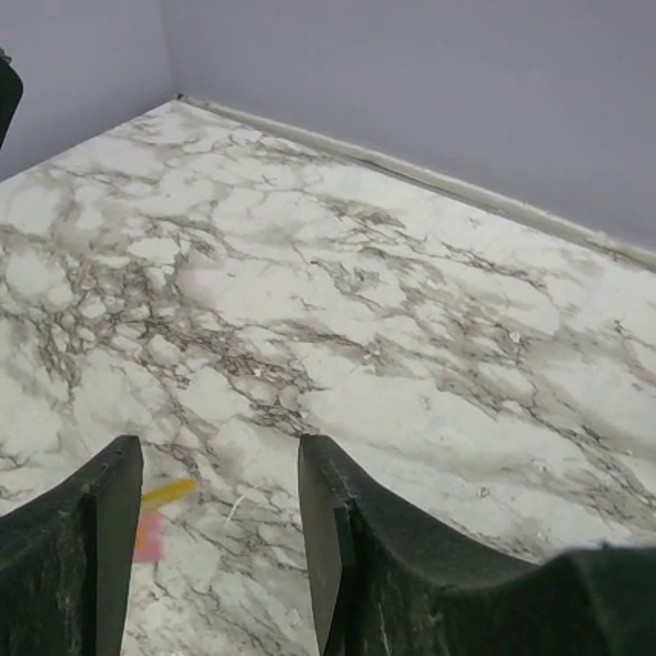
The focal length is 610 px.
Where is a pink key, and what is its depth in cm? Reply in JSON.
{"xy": [149, 530], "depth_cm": 38.7}
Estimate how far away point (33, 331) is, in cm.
53.2
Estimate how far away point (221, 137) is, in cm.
75.8
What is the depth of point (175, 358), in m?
0.493
